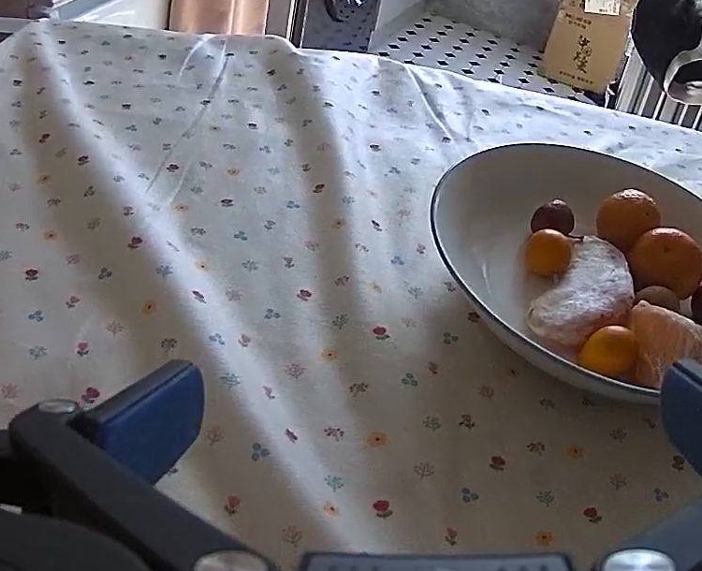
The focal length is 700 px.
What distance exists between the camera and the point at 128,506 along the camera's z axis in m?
0.074

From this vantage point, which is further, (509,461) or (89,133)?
(89,133)

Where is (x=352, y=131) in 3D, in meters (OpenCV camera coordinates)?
(0.000, -0.104, 0.463)

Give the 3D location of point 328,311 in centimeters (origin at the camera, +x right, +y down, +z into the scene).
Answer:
(-1.1, 1.2, 33.7)

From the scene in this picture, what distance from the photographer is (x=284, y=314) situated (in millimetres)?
333

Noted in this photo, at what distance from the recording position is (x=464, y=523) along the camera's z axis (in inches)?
10.23

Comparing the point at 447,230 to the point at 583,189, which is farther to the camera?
the point at 583,189

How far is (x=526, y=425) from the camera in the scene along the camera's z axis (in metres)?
0.301

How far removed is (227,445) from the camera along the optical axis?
0.266 metres

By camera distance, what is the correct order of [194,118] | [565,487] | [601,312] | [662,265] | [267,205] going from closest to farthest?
[565,487], [601,312], [662,265], [267,205], [194,118]

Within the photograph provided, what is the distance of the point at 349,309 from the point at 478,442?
0.090 meters

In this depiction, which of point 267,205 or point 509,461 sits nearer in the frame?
point 509,461

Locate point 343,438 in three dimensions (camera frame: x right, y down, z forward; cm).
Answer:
(-0.4, 6.3, 28.4)

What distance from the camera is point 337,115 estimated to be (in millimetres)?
462

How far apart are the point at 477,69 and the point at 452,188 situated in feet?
7.322

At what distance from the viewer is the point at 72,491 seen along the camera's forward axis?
0.255 feet

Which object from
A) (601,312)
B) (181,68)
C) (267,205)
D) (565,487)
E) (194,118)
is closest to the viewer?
(565,487)

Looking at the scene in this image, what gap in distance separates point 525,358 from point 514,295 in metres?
0.057

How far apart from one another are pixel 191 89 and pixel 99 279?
0.690 feet

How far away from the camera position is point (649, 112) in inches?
50.29

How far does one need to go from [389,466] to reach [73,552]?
22.3 centimetres

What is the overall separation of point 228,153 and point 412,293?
154 millimetres

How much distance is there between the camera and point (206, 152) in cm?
42.2
